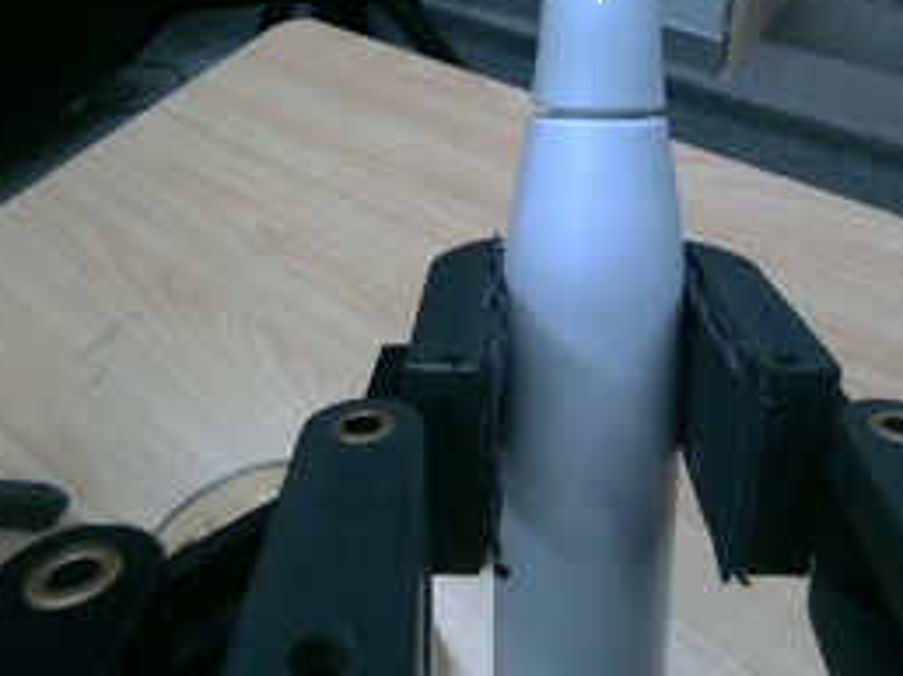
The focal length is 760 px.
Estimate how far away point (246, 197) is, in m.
0.45
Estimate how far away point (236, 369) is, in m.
0.37
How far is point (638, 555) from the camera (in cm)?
9.5
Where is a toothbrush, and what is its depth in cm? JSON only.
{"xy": [593, 271], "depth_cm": 8.5}
